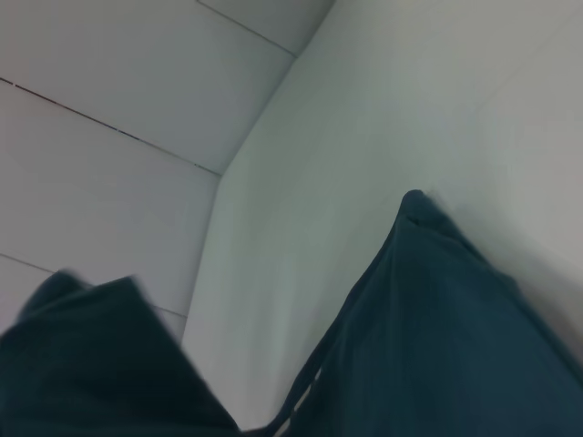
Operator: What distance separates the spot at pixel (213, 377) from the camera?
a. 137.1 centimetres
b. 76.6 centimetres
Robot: b
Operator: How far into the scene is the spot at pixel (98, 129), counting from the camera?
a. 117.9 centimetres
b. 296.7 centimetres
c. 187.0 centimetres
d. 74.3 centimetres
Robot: a
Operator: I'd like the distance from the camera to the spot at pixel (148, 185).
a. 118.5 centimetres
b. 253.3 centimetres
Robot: a
